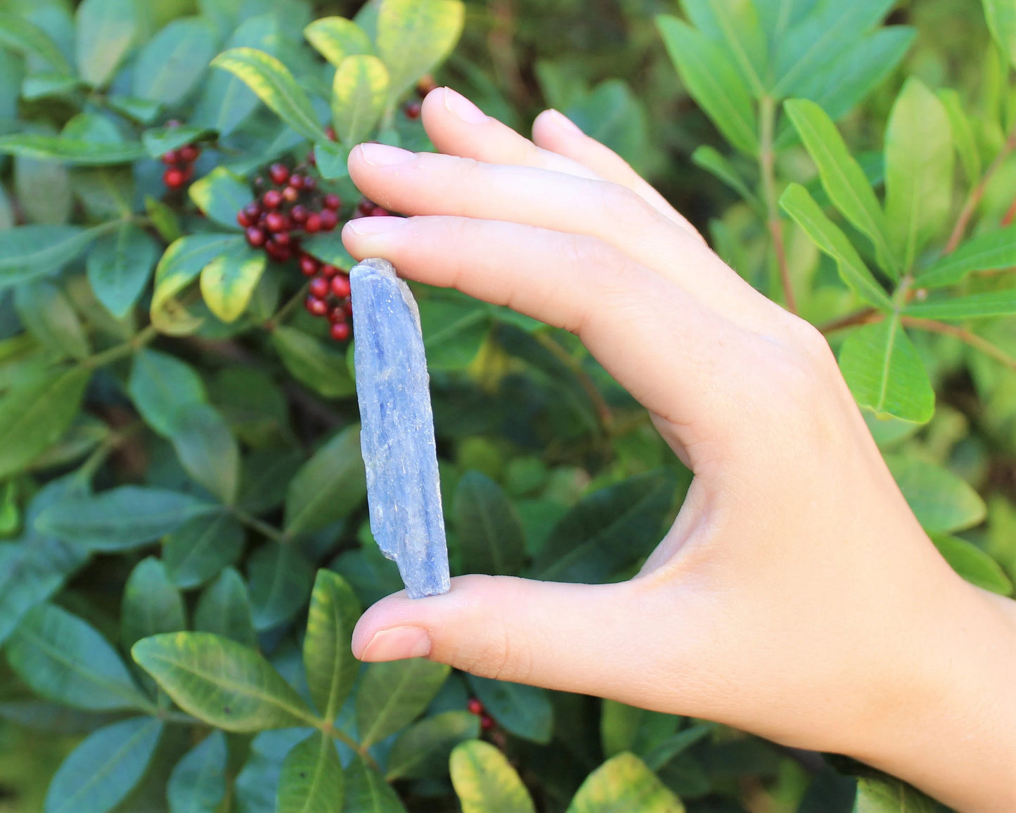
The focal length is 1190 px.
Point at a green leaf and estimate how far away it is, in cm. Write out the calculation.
Pixel: (917, 170)
Endpoints: (908, 271), (920, 80)
Size in the image = sqrt((920 - 908)^2 + (271 - 80)^2) = 191 px
Real size: about 4.9 cm
Depth = focal length * real size / size in the image = 1190 * 4.9 / 191 = 30.5 cm
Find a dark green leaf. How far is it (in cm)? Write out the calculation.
Pixel: (221, 681)
Endpoints: (135, 644), (314, 721)
Size in the image = sqrt((314 - 135)^2 + (721 - 644)^2) = 195 px
Real size: about 4.4 cm
Depth = focal length * real size / size in the image = 1190 * 4.4 / 195 = 26.9 cm
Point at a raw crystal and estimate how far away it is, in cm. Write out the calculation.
Pixel: (399, 427)
Endpoints: (374, 259), (420, 598)
Size in the image = sqrt((420 - 374)^2 + (598 - 259)^2) = 342 px
Real size: about 7.5 cm
Depth = focal length * real size / size in the image = 1190 * 7.5 / 342 = 26.1 cm
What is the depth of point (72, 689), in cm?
30.4
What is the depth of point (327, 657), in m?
0.283
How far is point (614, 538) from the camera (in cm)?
31.6
